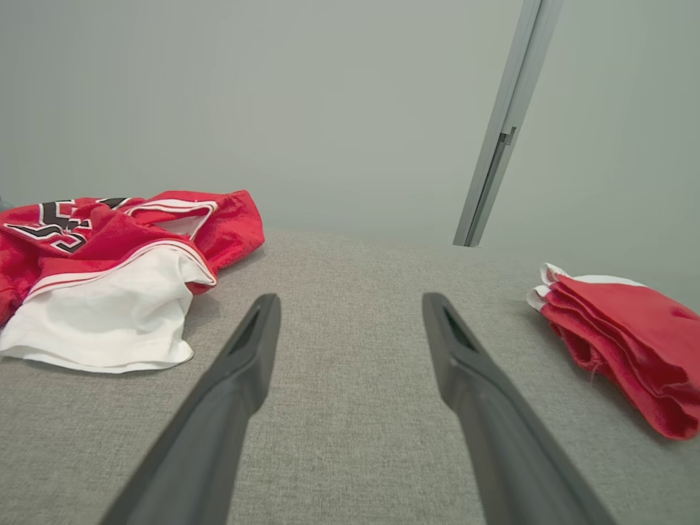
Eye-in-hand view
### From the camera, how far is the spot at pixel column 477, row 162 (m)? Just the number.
0.73

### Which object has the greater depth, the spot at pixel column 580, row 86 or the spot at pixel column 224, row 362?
spot at pixel column 580, row 86

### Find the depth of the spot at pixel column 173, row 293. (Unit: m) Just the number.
0.24

